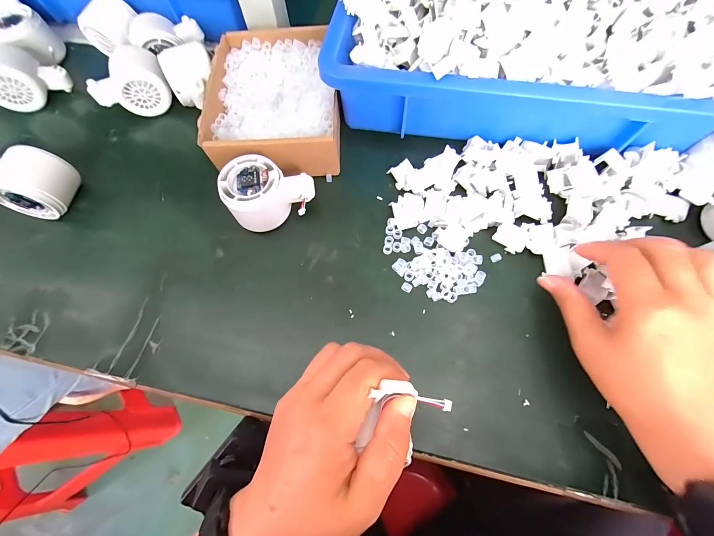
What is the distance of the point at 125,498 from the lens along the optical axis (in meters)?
0.914

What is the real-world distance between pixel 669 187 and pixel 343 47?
33.9 centimetres

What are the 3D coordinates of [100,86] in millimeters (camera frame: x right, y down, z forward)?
(-295, -209, 366)

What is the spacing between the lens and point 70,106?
1.394 feet

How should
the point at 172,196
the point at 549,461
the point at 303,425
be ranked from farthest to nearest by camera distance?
the point at 172,196 > the point at 549,461 > the point at 303,425

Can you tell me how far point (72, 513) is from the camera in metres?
0.865

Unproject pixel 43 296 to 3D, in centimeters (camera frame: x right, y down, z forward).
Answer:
(-29.9, 2.7, 30.4)

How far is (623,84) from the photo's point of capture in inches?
10.65

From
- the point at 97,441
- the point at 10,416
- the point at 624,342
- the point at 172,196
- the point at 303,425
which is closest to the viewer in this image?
the point at 303,425

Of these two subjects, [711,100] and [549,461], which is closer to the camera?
[549,461]

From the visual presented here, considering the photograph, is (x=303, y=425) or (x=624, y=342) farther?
(x=624, y=342)

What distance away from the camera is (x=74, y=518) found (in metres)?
0.861

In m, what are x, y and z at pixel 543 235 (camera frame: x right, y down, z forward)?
(0.174, -0.030, 0.297)

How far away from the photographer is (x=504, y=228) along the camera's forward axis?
304 mm

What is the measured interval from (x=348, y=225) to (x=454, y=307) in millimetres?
131

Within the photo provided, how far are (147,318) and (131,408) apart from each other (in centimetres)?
78.1

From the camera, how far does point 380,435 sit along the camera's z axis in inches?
6.94

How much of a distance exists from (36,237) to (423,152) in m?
0.434

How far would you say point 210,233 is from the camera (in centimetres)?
32.9

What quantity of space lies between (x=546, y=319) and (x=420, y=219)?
0.470ft

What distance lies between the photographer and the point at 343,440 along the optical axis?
0.173m

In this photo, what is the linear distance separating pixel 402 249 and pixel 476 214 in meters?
0.079

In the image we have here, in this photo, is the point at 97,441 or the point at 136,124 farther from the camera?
the point at 97,441
